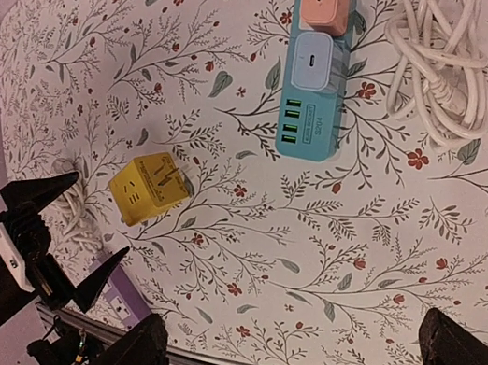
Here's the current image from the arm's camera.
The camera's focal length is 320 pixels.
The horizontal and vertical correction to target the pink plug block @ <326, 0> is 2.6 centimetres to the right and 11.0 centimetres up.
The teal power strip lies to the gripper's right.
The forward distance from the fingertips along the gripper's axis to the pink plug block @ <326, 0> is 17.2 centimetres.
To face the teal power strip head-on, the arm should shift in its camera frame up.
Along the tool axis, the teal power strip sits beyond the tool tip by 19.5 centimetres.
